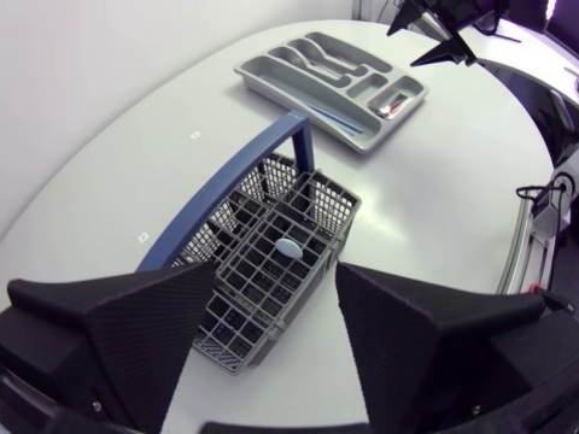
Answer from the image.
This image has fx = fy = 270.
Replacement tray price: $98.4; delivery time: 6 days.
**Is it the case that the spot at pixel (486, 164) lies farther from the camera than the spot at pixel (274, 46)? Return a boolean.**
false

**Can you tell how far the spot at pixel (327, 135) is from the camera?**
491 mm

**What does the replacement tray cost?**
$98.4

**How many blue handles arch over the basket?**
There is one blue handle.

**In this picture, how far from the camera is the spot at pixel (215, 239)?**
269 mm

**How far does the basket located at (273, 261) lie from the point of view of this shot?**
254 mm

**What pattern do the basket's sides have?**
An open grid

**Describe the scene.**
A gray dishwasher cutlery basket with a blue handle sits on a white table between two dark gripper fingers. Behind it is a gray cutlery tray holding several utensils. Another dark gripper reaches in at the top right.

